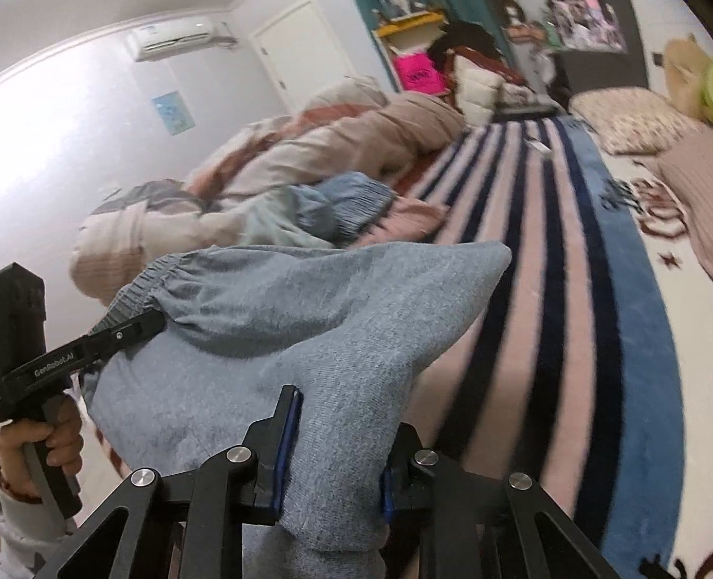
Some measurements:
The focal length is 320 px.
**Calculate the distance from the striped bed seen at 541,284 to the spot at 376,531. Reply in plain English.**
Just about 34.2 cm.

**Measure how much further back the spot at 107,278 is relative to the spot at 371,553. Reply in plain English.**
Estimated 45.8 cm.

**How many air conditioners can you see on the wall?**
Just one.

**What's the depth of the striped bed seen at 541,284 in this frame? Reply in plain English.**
It's 32.8 cm away.

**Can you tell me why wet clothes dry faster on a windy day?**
Wind carries away the moist air near the fabric, so water evaporates more quickly.

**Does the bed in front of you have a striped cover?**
Yes, it does.

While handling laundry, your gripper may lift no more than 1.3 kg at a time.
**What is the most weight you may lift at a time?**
1.3 kg

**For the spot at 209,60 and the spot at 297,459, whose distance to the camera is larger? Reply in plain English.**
I'd go with the spot at 209,60.

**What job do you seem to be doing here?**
I seem to be handling a grey piece of clothing over a bed, perhaps to fold it.

